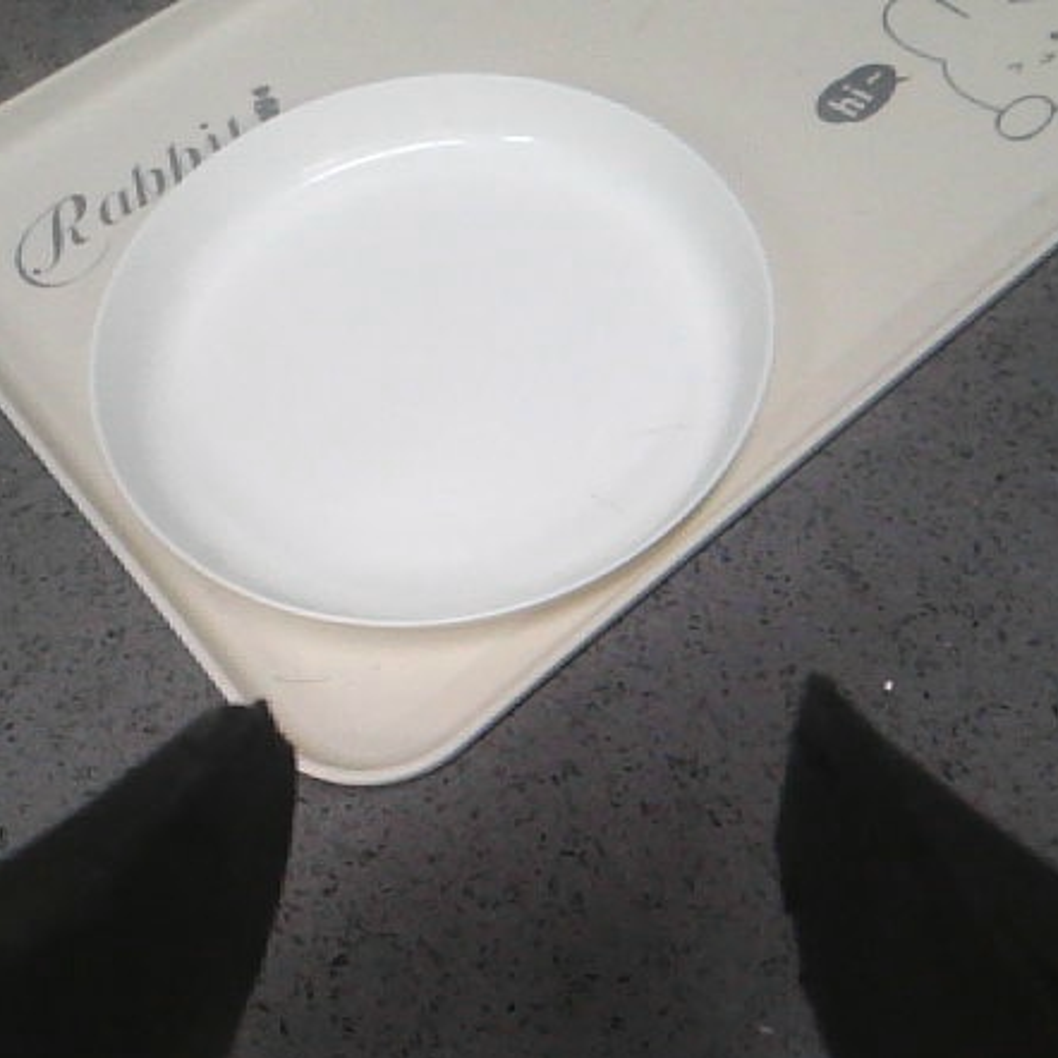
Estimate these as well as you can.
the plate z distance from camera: 0.335 meters
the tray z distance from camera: 0.360 meters
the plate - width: 0.183 meters
